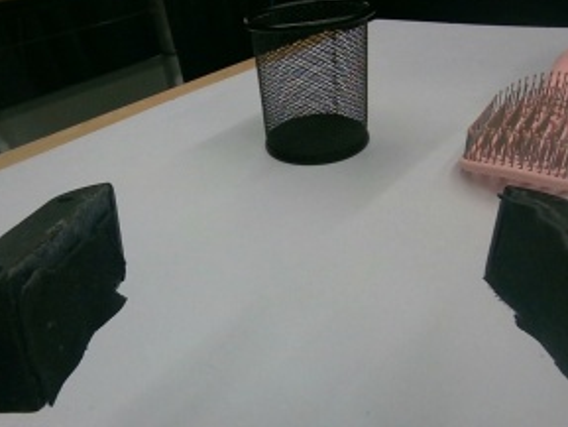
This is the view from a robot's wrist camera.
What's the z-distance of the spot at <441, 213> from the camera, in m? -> 0.256 meters
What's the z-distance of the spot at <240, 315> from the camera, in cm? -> 20.4 centimeters
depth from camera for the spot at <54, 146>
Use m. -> 0.426 meters
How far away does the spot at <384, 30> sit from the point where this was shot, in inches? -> 25.7 inches
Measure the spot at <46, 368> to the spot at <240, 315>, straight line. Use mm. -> 137 millimeters
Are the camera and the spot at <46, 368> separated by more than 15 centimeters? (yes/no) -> No
